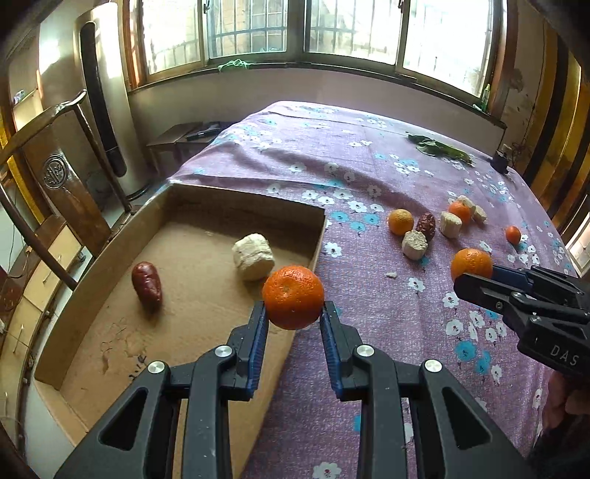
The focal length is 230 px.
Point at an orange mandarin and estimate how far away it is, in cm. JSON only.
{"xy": [293, 297], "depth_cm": 10.8}
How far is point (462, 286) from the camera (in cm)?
12.1
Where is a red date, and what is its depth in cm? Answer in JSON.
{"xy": [146, 285], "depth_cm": 16.7}
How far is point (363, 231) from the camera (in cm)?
26.1
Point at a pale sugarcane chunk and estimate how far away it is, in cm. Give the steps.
Location: (253, 256)
Endpoints: (245, 236), (260, 279)
Size in pixels = √((260 − 245)² + (279 − 236)²) = 46 px
Physical size ≈ 4.1 cm
Distance = focal length × physical size ÷ size in pixels = 230 × 4.1 ÷ 46 = 20.5 cm
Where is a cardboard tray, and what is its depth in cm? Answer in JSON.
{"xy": [111, 258], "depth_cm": 18.6}
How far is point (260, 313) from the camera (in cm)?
10.5
